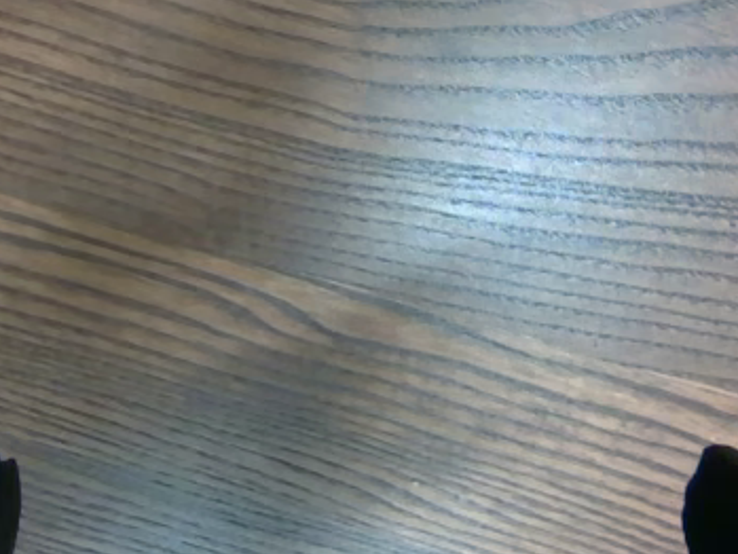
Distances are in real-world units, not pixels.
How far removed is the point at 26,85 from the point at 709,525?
0.198 metres

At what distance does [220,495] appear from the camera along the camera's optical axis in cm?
21.4

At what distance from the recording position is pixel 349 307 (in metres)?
0.208

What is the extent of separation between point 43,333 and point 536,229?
0.499 feet

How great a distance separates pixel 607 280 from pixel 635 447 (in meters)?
0.053

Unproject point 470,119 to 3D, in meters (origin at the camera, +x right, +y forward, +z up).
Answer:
(0.030, 0.203, 0.047)

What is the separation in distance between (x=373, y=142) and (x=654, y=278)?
94 mm

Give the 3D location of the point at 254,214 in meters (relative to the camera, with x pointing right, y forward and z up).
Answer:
(-0.034, 0.203, 0.019)

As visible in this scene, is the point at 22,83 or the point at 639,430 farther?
the point at 639,430

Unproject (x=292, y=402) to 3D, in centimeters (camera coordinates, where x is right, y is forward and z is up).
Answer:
(-2.4, 21.1, -3.8)

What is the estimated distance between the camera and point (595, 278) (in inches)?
8.31

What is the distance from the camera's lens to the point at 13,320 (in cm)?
20.4

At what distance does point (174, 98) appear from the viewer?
0.648 ft

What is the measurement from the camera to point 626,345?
21.4 centimetres

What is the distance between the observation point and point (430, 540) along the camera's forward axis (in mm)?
219

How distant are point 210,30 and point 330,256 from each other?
2.97 inches

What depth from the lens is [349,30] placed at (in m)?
0.198

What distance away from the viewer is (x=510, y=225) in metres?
0.208

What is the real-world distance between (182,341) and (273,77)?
0.275 feet

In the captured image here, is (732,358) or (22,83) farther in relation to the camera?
(732,358)
